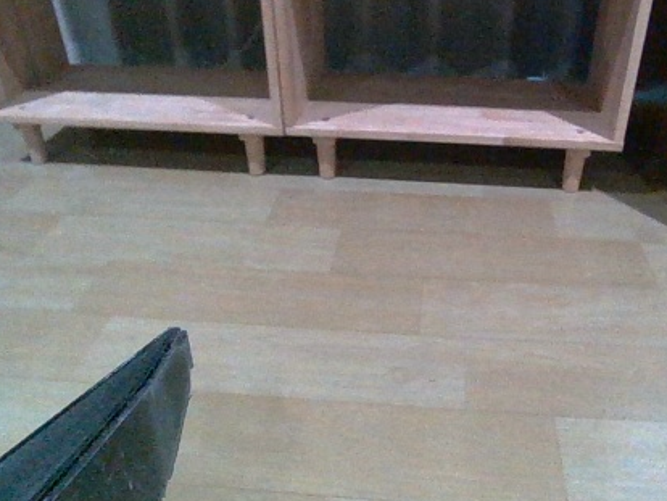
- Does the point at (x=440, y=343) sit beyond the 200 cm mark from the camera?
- No
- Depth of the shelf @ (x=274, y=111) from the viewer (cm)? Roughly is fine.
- Approximately 116 cm
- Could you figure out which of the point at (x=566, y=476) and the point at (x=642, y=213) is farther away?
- The point at (x=642, y=213)
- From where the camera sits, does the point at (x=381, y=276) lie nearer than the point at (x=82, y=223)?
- Yes
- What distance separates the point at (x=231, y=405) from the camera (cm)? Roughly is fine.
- Approximately 81 cm
